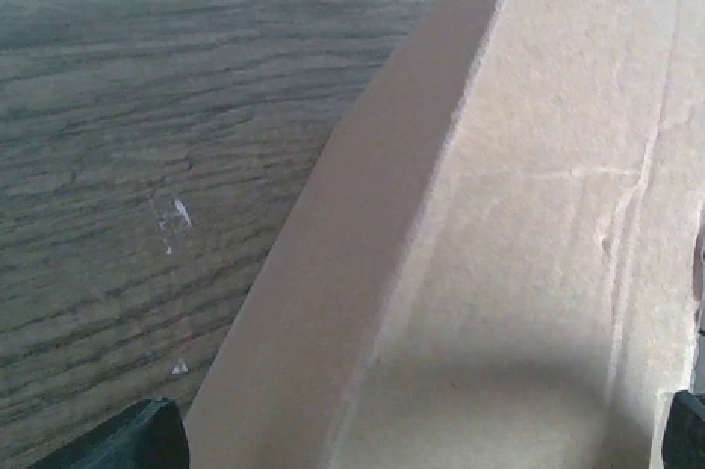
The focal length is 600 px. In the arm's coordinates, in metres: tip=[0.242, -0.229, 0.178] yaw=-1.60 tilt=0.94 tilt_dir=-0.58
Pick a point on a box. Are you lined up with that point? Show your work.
Box: pixel (457, 353)
Spot straight below the gripper: (425, 431)
Offset right in the picture ≈ -0.001 m
Offset up in the picture ≈ 0.011 m
Picture right, in the arm's axes = (cos(yaw), sin(yaw)) = (cos(-1.60), sin(-1.60)) = (-0.029, -1.000)
Picture up, in the arm's axes = (-sin(yaw), cos(yaw)) = (1.000, -0.029)
Move = offset right × picture right + offset up × picture up = -0.001 × (-0.029, -1.000) + 0.011 × (1.000, -0.029) = (0.011, 0.001) m
New position = tip + move = (0.242, -0.229) + (0.011, 0.001) = (0.253, -0.228) m
Length of the move = √(0.011² + 0.001²) = 0.011 m
Lined up (within 0.02 m)? 0.011 < 0.02, so yes
